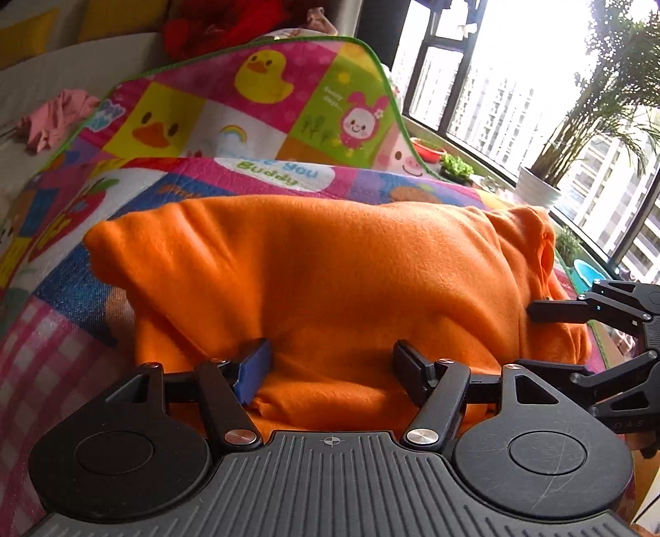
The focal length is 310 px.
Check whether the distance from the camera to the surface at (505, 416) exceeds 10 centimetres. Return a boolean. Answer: false
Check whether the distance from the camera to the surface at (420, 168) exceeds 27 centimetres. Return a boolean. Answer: true
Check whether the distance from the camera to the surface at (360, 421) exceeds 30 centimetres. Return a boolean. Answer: false
